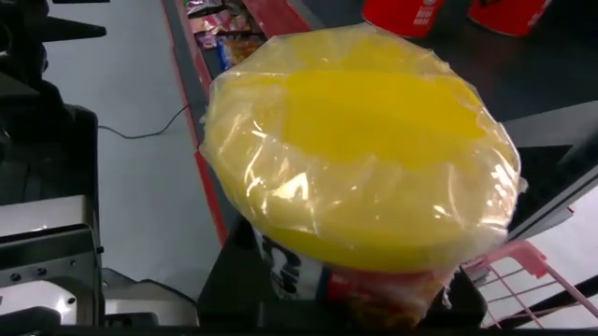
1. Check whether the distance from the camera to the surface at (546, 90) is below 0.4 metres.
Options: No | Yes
Yes
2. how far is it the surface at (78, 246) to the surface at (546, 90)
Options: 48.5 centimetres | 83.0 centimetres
48.5 centimetres
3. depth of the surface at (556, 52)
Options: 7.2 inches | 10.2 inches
10.2 inches
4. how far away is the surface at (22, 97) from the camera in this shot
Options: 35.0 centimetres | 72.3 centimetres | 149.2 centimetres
35.0 centimetres
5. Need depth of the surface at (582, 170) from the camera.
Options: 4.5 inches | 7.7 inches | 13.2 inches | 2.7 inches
13.2 inches
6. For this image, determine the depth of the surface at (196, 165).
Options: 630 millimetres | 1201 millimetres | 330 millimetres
1201 millimetres
